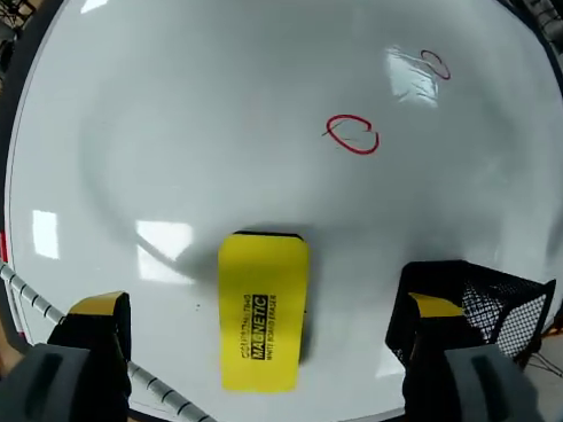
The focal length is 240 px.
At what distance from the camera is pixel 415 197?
0.157 metres

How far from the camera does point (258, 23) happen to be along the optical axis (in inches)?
5.77

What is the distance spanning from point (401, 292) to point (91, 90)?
300 millimetres

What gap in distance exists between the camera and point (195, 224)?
14.9 cm

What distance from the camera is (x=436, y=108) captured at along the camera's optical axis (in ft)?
0.512

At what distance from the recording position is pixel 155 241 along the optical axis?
0.148 m

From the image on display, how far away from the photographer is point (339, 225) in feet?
0.505

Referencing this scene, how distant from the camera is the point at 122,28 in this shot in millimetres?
139

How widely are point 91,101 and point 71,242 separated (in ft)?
0.397

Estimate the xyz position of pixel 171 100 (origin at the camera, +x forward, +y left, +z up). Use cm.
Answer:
(14.5, 7.7, 7.8)

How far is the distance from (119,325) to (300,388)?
156mm

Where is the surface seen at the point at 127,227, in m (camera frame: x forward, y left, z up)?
(0.146, 0.108, -0.014)

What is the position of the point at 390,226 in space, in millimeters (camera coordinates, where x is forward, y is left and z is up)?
(156, -76, -12)

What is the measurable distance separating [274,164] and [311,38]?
4.14 inches

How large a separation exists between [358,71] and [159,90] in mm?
148

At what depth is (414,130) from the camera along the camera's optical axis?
0.155m

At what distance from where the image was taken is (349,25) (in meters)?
0.150

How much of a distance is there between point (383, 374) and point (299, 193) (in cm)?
17.3
